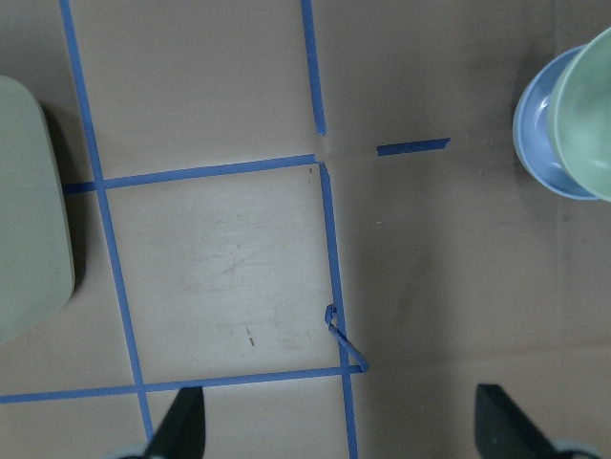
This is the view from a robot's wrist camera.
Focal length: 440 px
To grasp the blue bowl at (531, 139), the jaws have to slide right.
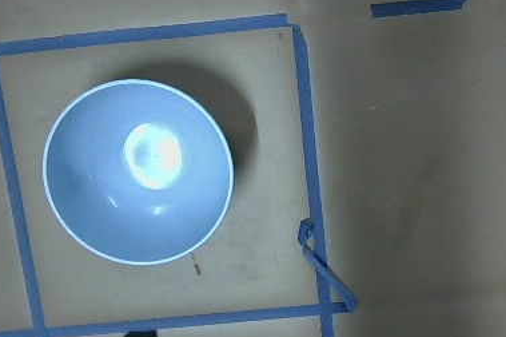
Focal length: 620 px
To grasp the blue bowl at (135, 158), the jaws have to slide left.
